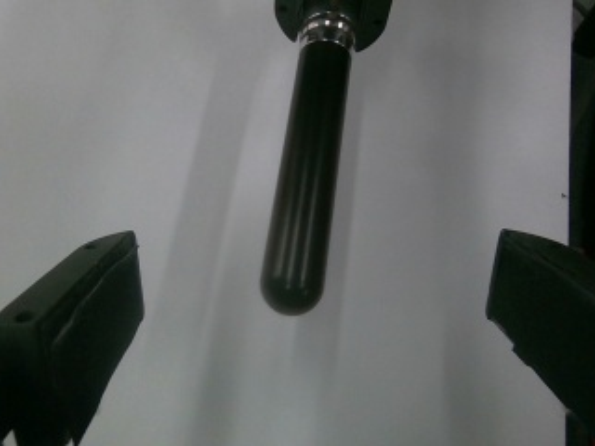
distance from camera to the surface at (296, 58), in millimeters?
Approximately 196 millimeters

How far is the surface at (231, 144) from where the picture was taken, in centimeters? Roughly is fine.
Approximately 18 centimeters

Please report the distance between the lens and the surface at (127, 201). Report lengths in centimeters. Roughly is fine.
Approximately 17 centimeters

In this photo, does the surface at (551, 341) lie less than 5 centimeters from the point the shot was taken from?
No

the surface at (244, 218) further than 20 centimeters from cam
No

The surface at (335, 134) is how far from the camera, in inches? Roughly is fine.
Approximately 4 inches

